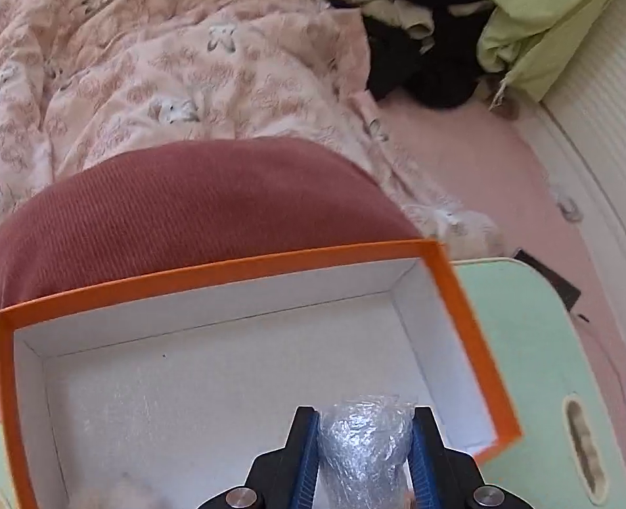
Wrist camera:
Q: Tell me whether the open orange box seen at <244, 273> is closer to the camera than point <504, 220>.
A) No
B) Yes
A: B) Yes
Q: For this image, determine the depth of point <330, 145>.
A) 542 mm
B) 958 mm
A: A) 542 mm
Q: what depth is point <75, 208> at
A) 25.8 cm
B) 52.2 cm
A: A) 25.8 cm
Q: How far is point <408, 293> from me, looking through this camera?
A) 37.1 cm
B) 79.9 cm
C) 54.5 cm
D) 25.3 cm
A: D) 25.3 cm
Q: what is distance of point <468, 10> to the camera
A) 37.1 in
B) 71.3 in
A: A) 37.1 in
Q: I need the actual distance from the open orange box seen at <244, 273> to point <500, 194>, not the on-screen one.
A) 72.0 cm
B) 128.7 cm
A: A) 72.0 cm
